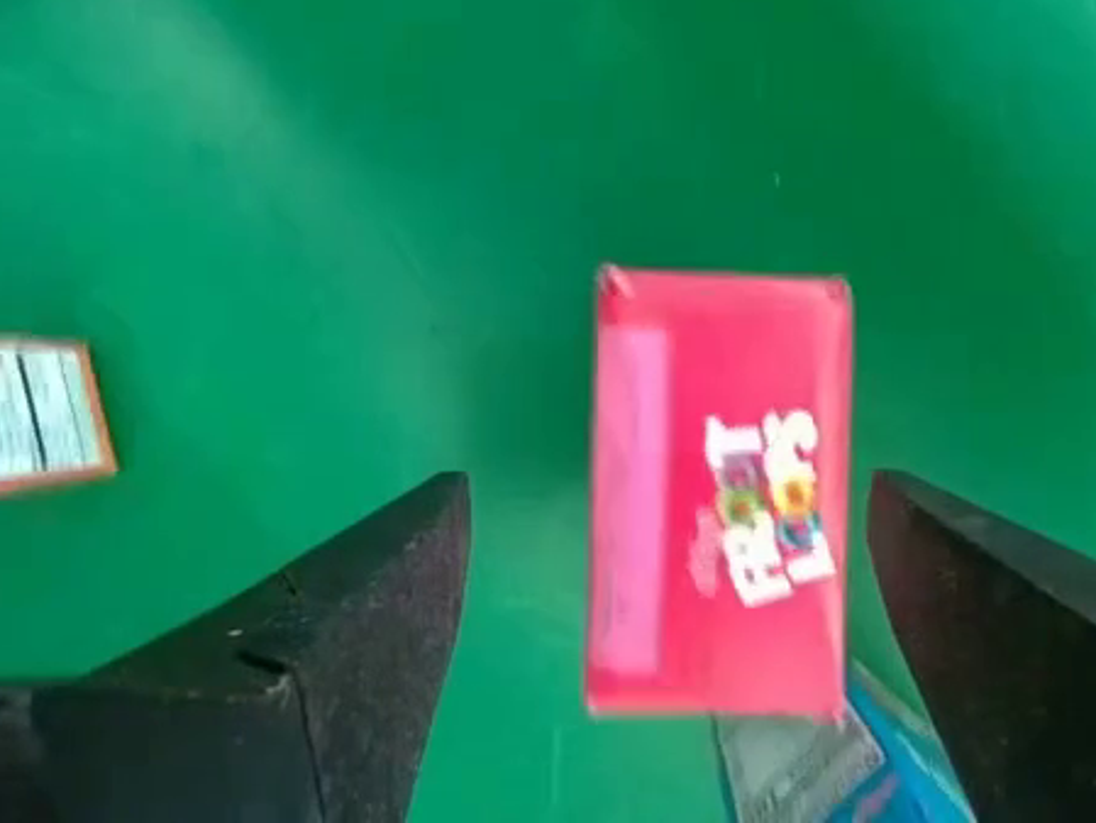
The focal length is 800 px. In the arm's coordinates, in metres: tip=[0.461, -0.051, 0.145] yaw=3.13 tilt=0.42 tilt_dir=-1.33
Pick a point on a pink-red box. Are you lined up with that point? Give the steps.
Pink-red box: at (718, 494)
Going straight down, the gripper lands at: (692, 504)
Gap right in the picture ~ 0.004 m
Gap up in the picture ~ 0.001 m
Picture right, in the arm's axes = (cos(yaw), sin(yaw)) = (cos(3.13), sin(3.13)) = (-1.000, 0.012)
Picture up, in the arm's axes = (-sin(yaw), cos(yaw)) = (-0.012, -1.000)
Move = gap right * picture right + gap up * picture up = 0.004 * (-1.000, 0.012) + 0.001 * (-0.012, -1.000) = (-0.004, -0.001) m
Target = tip + move = (0.461, -0.051) + (-0.004, -0.001) = (0.457, -0.052) m
Length of the move = sqrt((-0.004)**2 + (-0.001)**2) = 0.004 m
Lined up (within 0.02 m)? 0.004 < 0.02, so yes
